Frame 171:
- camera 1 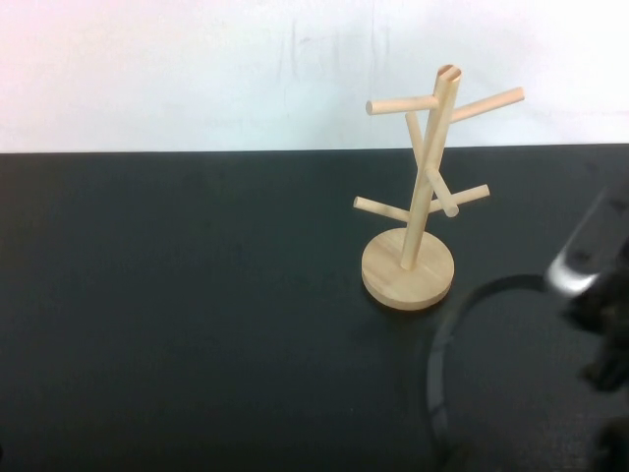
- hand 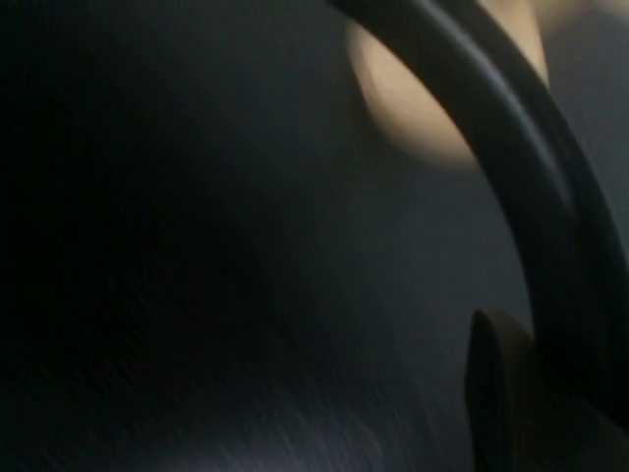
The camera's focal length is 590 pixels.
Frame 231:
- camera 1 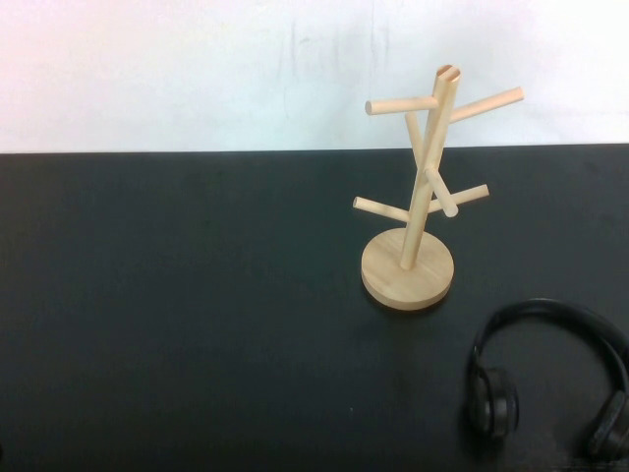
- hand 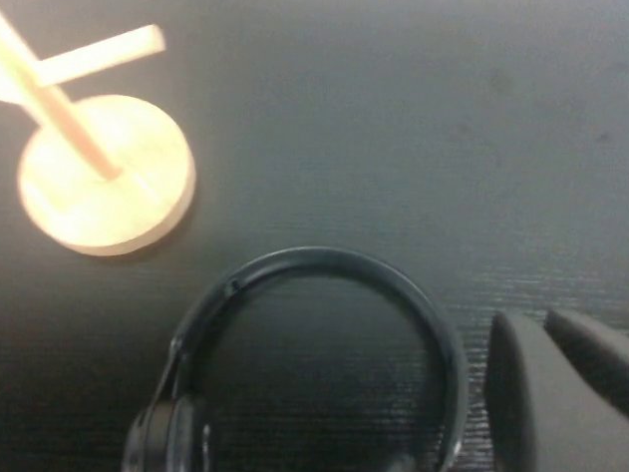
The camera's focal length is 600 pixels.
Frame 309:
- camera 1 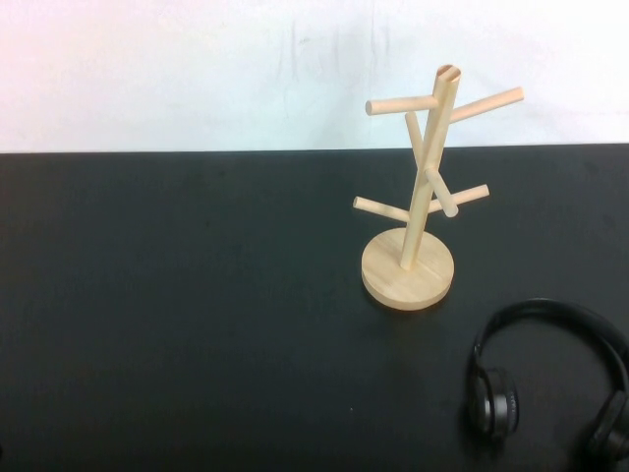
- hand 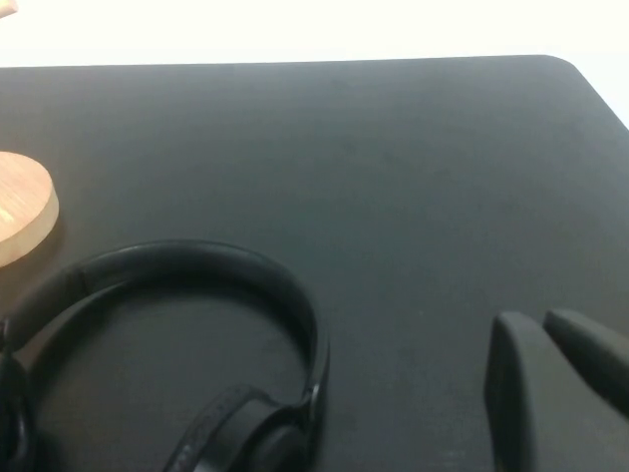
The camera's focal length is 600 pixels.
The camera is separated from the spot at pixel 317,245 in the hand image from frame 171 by 25.4 cm.
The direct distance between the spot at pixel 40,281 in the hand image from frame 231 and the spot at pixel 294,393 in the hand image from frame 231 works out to 17.5 cm.
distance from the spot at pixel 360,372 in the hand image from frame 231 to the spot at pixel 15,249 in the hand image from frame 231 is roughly 23.3 cm
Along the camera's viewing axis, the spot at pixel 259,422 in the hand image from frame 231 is 34.5 cm out.
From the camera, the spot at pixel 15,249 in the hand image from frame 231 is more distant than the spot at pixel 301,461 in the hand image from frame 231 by 5.1 cm.
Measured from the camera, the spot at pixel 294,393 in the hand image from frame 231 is 35.2 cm away.
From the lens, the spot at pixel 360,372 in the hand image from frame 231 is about 35.8 cm away.
